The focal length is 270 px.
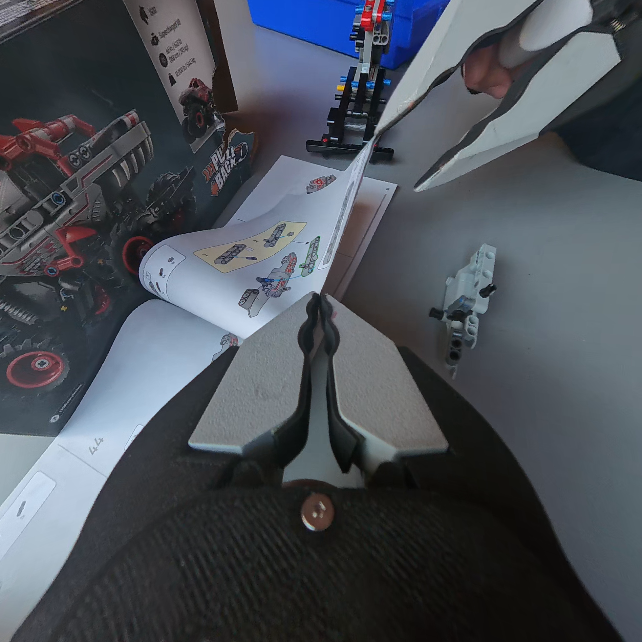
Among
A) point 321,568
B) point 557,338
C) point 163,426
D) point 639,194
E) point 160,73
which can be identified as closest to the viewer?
point 321,568

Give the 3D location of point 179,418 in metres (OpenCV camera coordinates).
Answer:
(-0.037, 0.025, 0.071)

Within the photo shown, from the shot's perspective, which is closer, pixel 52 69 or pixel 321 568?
pixel 321 568

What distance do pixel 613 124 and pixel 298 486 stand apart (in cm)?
39.6

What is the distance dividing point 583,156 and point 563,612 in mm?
384

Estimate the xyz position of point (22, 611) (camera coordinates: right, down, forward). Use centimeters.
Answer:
(-14.8, 14.4, 13.4)

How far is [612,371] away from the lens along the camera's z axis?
0.596ft

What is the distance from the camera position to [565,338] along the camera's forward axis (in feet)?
0.633

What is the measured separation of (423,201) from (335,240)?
14.9cm

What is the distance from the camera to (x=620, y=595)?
0.439ft

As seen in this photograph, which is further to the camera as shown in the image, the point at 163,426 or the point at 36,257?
the point at 36,257

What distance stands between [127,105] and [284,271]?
0.122 metres

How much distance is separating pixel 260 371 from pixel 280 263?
0.383ft

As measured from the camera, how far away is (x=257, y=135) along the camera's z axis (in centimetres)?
30.8

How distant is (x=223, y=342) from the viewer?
174 millimetres

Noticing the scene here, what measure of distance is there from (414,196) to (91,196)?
245 mm

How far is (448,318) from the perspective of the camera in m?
0.193

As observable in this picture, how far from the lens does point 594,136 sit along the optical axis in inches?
10.21

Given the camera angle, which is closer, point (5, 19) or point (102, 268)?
point (5, 19)

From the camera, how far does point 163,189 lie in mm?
186

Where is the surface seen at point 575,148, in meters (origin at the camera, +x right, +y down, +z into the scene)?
(0.255, -0.174, 0.275)

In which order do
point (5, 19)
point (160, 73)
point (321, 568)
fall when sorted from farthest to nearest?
1. point (160, 73)
2. point (5, 19)
3. point (321, 568)

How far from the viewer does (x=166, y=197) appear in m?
0.190
